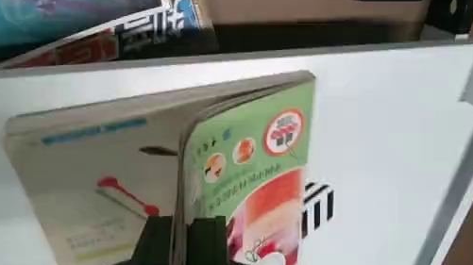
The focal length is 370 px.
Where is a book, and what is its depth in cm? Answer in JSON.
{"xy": [103, 159], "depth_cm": 19.8}
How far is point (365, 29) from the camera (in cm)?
34.6
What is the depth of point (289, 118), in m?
0.21
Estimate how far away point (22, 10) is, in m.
0.24
